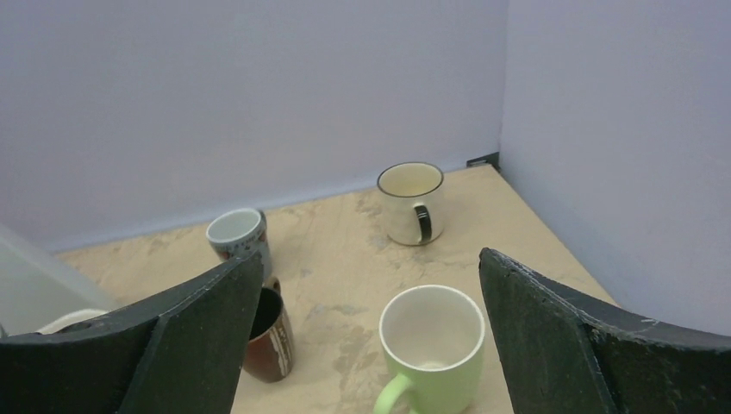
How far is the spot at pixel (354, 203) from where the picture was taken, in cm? 62.5 cm
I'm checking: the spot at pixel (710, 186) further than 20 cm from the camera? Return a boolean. true
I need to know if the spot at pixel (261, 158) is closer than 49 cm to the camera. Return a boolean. false
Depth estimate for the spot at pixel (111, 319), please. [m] 0.081 m
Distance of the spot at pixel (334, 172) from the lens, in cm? 66.7 cm
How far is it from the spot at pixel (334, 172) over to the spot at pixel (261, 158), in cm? 12.5 cm
